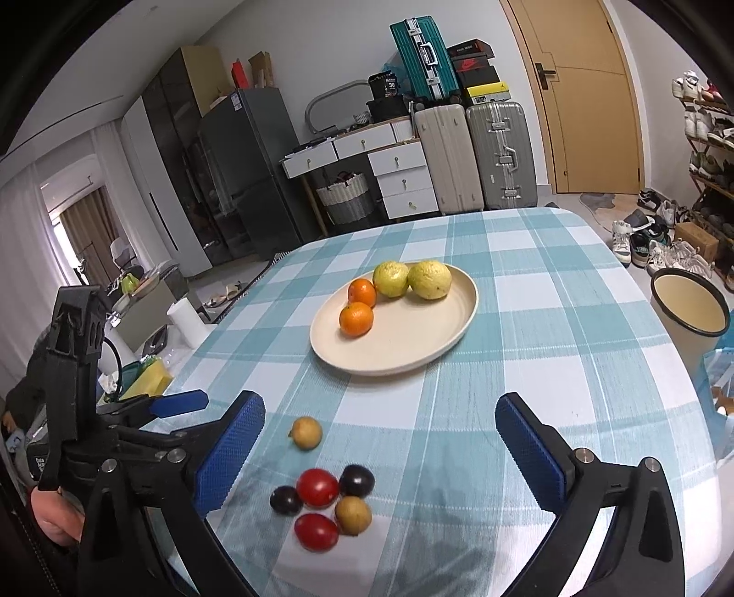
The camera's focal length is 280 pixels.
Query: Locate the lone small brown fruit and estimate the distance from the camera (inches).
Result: (x=306, y=432), 9in
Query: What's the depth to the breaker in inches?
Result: Breaker not visible
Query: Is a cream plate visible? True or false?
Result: True
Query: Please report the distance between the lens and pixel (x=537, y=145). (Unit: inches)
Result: 73
